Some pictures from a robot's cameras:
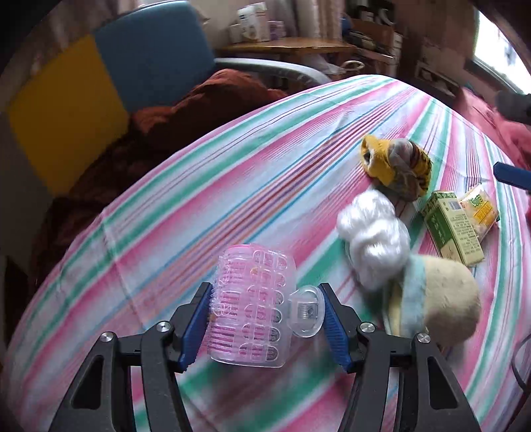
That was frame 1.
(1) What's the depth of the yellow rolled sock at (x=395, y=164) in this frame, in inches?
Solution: 5.5 inches
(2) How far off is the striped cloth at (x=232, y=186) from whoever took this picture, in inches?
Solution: 6.9 inches
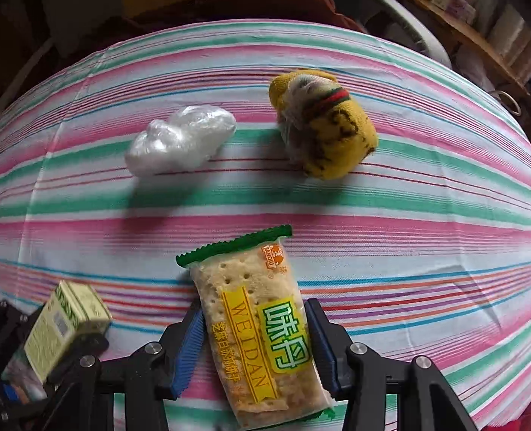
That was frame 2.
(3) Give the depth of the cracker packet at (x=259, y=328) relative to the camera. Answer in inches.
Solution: 3.7 inches
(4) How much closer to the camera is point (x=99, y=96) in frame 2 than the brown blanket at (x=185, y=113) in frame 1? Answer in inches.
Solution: 5.0 inches
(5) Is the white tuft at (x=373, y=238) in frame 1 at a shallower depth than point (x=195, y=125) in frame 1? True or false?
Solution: True
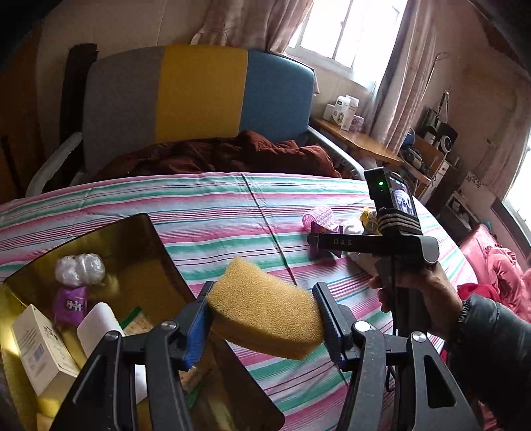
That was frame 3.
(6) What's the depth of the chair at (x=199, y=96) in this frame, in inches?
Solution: 26.9 inches
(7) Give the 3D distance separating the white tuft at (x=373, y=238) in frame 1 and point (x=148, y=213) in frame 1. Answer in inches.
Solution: 7.2 inches
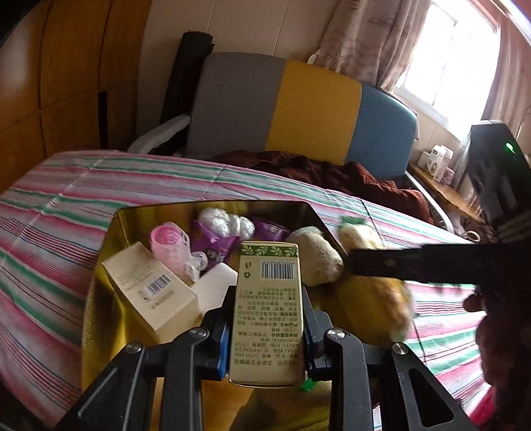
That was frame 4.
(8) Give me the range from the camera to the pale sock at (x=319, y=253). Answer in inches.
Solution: 9.6 inches
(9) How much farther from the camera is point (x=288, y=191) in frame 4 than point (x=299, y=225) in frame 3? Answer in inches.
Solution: 3.2 inches
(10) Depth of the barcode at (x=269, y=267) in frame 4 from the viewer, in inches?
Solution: 4.1 inches
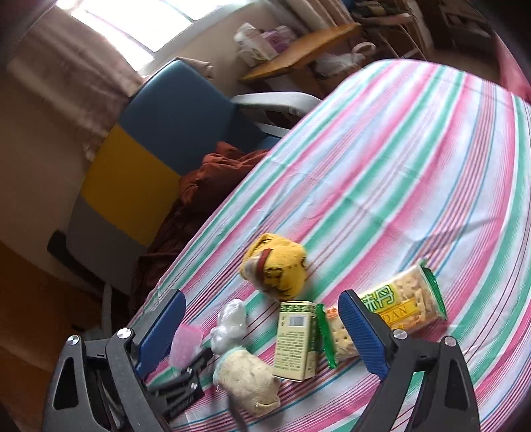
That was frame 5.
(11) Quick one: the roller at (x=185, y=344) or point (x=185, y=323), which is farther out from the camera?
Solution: Point (x=185, y=323)
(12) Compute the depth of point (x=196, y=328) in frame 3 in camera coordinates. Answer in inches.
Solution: 3.0 inches
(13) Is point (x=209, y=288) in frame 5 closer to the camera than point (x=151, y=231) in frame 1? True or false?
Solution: False
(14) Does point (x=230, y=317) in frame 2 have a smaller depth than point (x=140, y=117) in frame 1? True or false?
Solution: True
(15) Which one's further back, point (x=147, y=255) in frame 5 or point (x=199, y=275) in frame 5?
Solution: Point (x=147, y=255) in frame 5
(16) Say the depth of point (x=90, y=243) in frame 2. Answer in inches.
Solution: 4.6 inches
